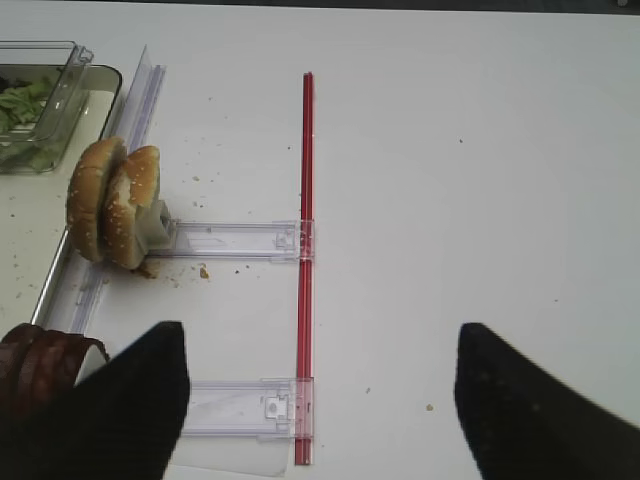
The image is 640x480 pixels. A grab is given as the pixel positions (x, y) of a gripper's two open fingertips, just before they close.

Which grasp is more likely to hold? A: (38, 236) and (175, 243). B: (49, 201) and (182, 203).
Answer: B

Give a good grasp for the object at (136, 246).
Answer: [[60, 192], [182, 195]]

